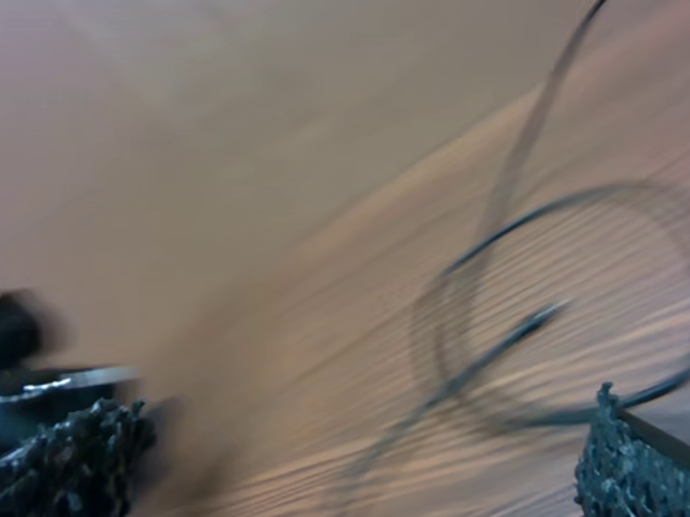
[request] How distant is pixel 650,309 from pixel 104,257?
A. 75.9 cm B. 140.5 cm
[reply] A
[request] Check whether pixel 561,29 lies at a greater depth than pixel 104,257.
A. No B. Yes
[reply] A
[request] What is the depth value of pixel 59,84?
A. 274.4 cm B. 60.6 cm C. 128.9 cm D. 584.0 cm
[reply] B
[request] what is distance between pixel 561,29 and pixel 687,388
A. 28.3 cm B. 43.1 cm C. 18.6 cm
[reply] B
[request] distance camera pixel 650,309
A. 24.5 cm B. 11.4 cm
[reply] A
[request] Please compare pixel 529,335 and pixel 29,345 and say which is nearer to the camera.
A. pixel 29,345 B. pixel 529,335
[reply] B
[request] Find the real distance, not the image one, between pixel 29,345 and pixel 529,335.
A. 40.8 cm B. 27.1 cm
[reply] A
